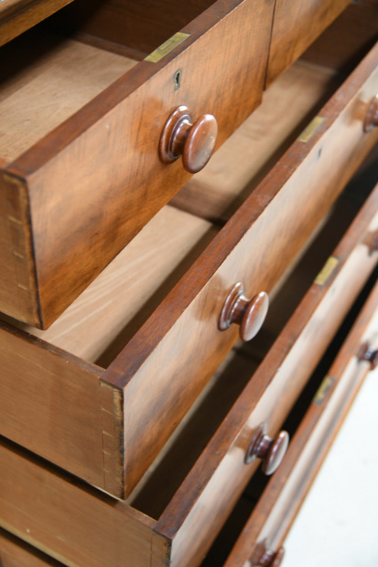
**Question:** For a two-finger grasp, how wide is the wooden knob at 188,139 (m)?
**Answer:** 0.049 m

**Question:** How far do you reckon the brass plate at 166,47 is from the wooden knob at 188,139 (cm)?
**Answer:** 8.2 cm

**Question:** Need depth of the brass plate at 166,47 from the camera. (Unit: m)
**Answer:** 0.846 m

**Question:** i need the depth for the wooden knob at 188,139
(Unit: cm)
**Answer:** 87.4 cm

